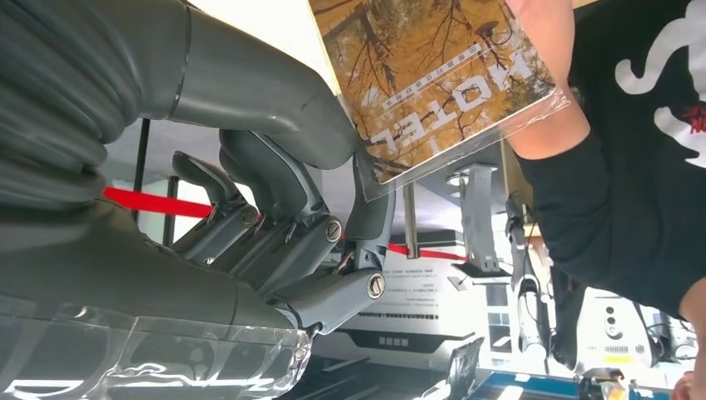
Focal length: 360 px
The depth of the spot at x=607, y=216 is 0.434 meters.
